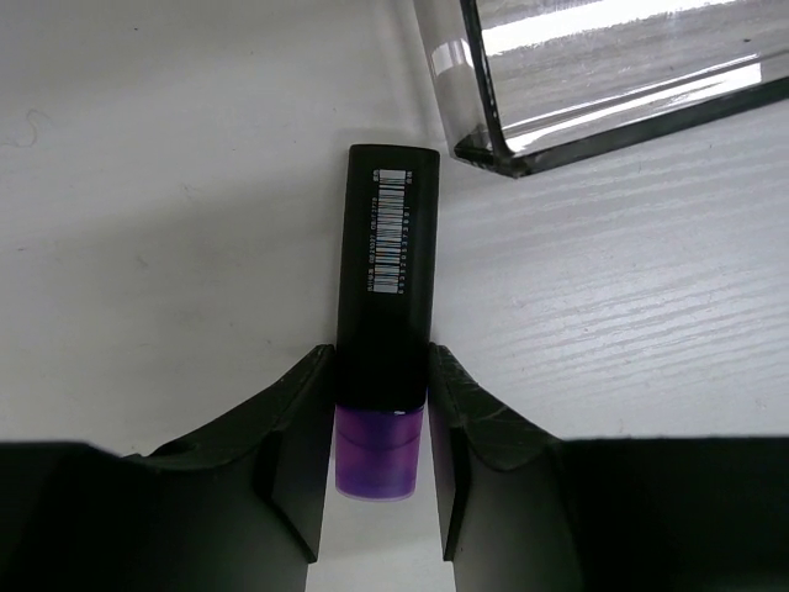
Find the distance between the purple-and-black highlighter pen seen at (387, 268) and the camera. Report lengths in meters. 0.127 meters
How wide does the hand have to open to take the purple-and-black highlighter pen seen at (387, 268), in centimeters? 2.6 centimeters
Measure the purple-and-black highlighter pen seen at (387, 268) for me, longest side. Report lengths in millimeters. 101 millimeters
